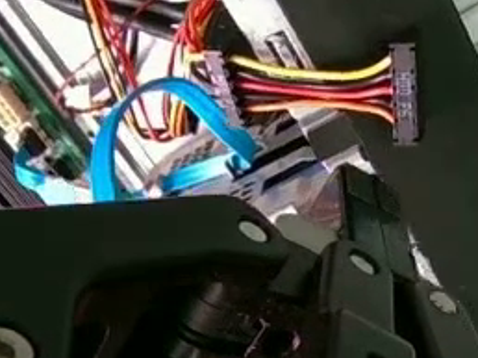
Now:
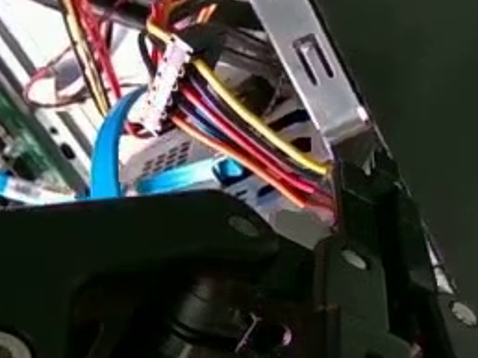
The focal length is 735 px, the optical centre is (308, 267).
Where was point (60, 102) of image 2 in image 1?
[94, 107]
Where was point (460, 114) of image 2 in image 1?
[422, 100]
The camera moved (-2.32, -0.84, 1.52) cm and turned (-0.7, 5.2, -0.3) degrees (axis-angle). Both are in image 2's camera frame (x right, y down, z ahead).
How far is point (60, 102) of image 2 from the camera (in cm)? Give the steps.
Same point in image 1: (94, 107)
Lens distortion: small
Without the rotation = (94, 107) rotated by (0.7, -5.2, 0.3) degrees = (20, 91)
Shift in x = 20 − 60 = -40 px
Pixels from centre = 20 − 308 = -288 px
Depth = (focal length × move right − pixels from centre × move ahead) / shift = (735 × (-2.32) − (-288) × 1.52) / (-40) = (-1705.2 − (-437.76)) / (-40) = -1267.44 / (-40) = 31.7 cm
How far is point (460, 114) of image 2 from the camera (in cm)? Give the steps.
Same point in image 1: (422, 100)
Lens distortion: small
Without the rotation = (422, 100) rotated by (0.7, -5.2, 0.3) degrees = (356, 93)
Shift in x = 356 − 460 = -104 px
Pixels from centre = 356 − 308 = 48 px
Depth = (focal length × move right − pixels from centre × move ahead) / shift = (735 × (-2.32) − 48 × 1.52) / (-104) = (-1705.2 − 72.96) / (-104) = -1778.16 / (-104) = 17.1 cm
